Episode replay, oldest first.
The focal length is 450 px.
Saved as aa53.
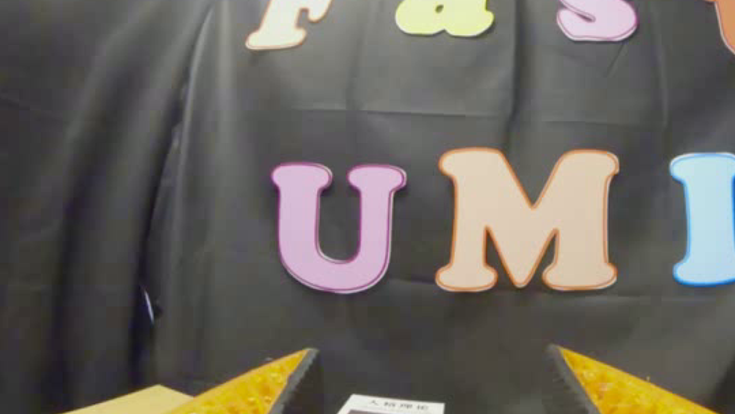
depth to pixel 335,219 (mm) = 1002
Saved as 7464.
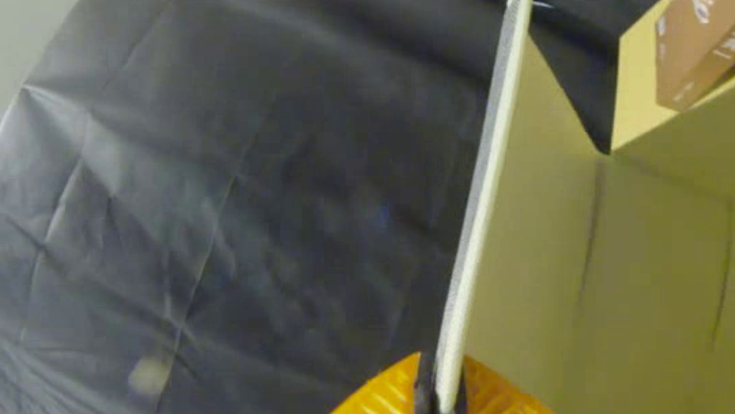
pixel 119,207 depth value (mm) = 834
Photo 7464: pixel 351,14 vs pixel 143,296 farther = pixel 351,14
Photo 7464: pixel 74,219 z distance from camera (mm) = 832
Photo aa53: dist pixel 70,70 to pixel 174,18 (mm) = 435
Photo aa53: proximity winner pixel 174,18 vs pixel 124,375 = pixel 124,375
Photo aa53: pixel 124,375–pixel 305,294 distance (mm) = 563
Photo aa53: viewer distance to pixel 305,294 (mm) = 1001
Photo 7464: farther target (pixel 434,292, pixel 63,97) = pixel 63,97
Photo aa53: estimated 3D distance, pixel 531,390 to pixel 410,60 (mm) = 895
